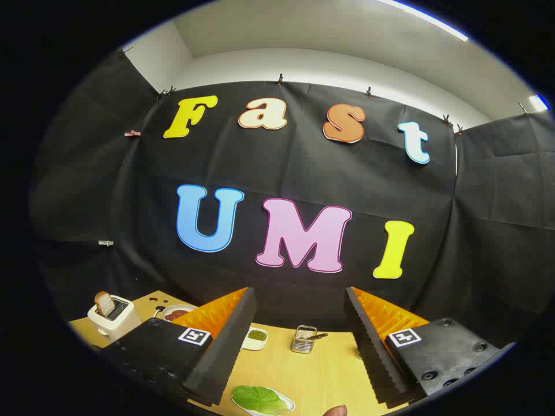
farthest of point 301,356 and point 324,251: Point 324,251.
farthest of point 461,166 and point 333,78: Point 333,78.
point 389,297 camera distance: 641mm.
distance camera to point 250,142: 777mm.
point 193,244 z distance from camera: 773mm.
